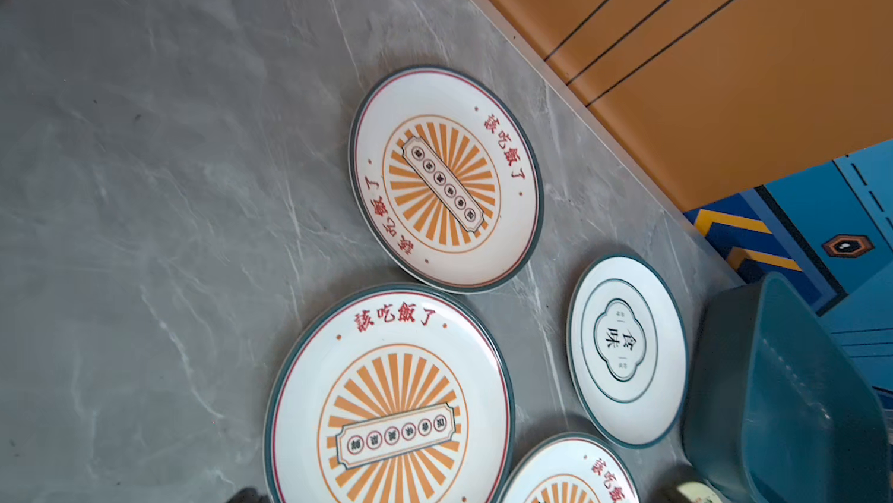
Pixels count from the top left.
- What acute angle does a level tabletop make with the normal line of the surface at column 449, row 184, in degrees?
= 89
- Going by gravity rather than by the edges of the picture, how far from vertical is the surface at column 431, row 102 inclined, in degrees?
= 70
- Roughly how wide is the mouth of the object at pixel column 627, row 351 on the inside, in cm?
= 16
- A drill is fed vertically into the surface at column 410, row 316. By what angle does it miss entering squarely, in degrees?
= 21
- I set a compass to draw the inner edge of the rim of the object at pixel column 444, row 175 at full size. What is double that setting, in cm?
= 16
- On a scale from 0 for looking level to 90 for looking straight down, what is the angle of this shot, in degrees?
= 58
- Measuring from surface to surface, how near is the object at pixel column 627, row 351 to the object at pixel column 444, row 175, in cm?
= 7
